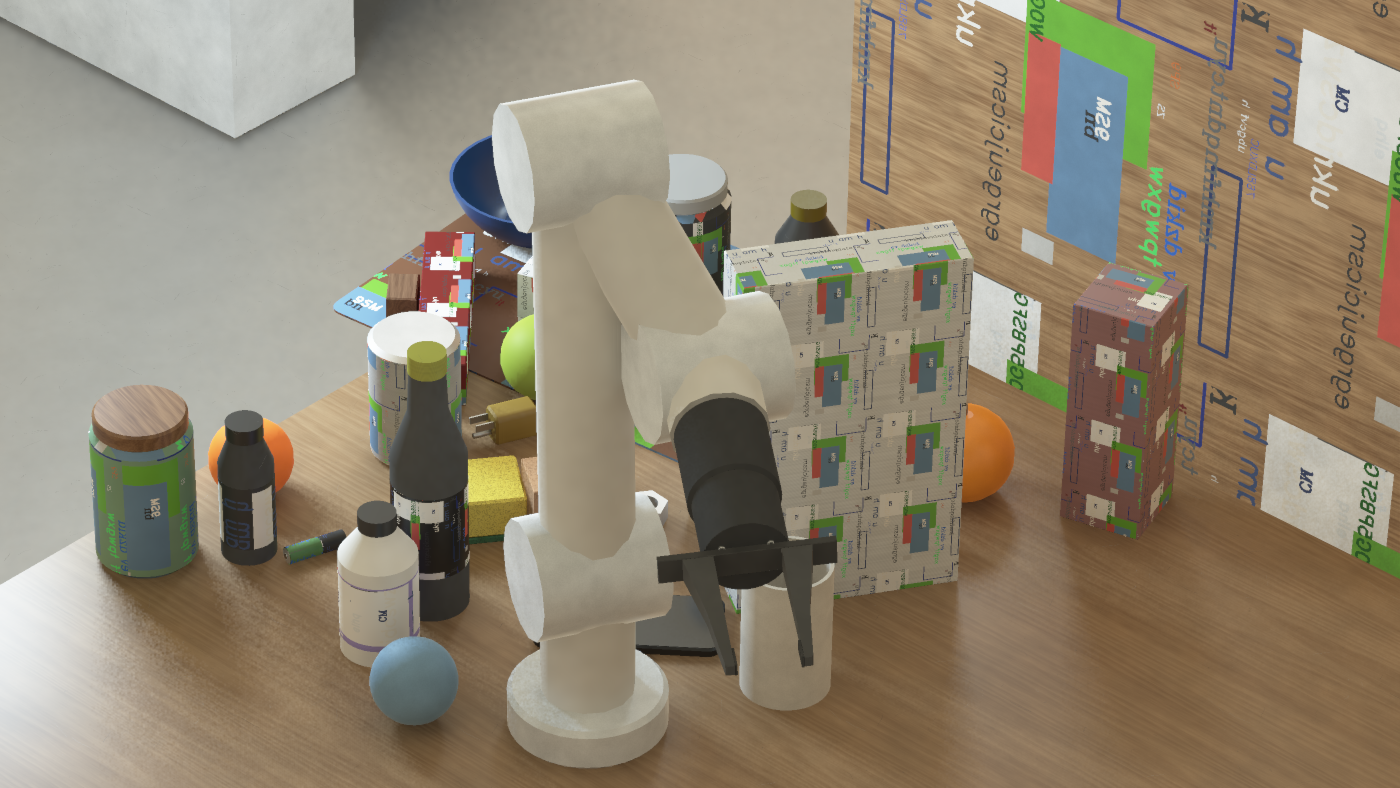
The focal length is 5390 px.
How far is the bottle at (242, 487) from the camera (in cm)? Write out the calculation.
Physical size ≈ 4.3 cm
Opposite edges: (218, 489), (274, 486)
Size in the image = sqrt((274 - 218)^2 + (489 - 486)^2) = 56 px
Distance from the camera = focal length * physical size / size in the image = 5390 * 4.3 / 56 = 413.9 cm
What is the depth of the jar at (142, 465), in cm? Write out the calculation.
Physical size ≈ 15.2 cm
Opposite edges: (138, 385), (148, 578)
Size in the image = sqrt((148 - 138)^2 + (578 - 385)^2) = 193 px
Distance from the camera = focal length * physical size / size in the image = 5390 * 15.2 / 193 = 424.5 cm
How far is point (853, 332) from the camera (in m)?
4.052
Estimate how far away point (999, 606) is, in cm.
418.8
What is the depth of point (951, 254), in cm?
404.6
